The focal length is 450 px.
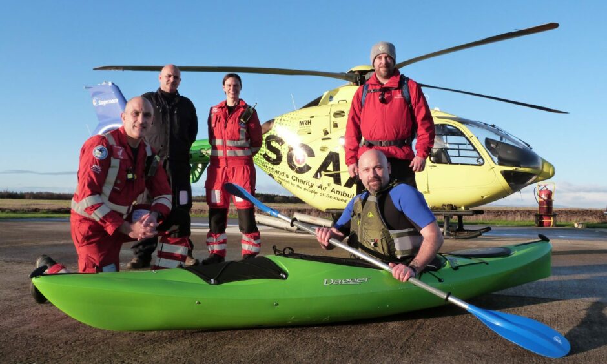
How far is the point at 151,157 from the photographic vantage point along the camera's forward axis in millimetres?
3887

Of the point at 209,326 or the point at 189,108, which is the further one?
the point at 189,108

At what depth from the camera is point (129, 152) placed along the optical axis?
3.66 m

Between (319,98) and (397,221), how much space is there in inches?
292

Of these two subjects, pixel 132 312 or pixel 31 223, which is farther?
pixel 31 223

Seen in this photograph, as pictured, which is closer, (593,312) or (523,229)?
(593,312)

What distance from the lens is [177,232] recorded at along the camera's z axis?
4.15 metres

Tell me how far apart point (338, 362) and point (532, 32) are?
6802mm

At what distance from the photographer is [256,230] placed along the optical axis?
532cm

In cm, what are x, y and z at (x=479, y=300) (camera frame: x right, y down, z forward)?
(154, 104, 395)

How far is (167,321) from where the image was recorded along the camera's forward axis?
2.61m

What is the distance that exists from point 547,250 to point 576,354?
188 centimetres

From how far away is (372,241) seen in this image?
3416 millimetres

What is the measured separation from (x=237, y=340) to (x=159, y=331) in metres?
0.53

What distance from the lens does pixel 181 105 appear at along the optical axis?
5.20m

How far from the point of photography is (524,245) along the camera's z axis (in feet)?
14.5

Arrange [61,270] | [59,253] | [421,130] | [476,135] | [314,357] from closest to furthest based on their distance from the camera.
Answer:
[314,357]
[61,270]
[421,130]
[59,253]
[476,135]

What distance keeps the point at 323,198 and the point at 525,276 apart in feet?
20.4

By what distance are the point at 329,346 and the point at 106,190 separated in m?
2.07

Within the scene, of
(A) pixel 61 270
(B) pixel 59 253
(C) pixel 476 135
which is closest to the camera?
(A) pixel 61 270

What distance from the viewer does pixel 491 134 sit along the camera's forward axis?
916 cm

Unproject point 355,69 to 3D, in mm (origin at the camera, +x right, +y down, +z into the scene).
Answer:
(1093, -2369, 9477)

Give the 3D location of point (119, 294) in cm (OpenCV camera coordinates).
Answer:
(-101, 62, 247)
